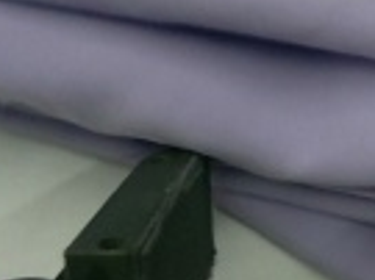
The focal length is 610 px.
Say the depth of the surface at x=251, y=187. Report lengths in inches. 3.7 inches
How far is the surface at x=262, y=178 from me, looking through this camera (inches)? 3.8 inches
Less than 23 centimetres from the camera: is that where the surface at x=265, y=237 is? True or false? true
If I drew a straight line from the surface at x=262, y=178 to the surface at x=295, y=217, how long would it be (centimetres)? 0.8 centimetres
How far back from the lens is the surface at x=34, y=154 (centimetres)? 10.0 centimetres
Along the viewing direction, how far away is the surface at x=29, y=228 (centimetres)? 10.5 centimetres
